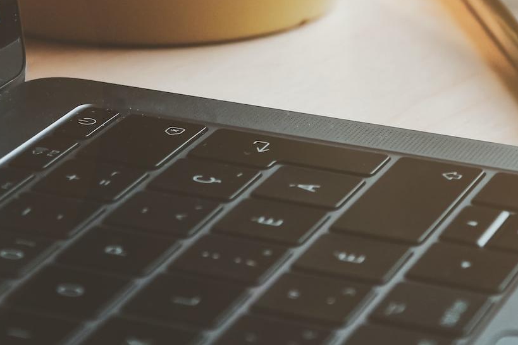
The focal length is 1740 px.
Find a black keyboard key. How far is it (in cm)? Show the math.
Pixel: (287, 153)
Edge pixels: (199, 143), (386, 160)
Span in pixels = sqrt((386 - 199)**2 + (160 - 143)**2) = 188 px
True span ~ 3.2 cm
Depth = focal length * true span / span in pixels = 1740 * 3.2 / 188 = 29.6 cm
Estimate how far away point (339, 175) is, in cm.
29.1
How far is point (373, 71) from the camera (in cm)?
36.5
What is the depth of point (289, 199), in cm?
28.4
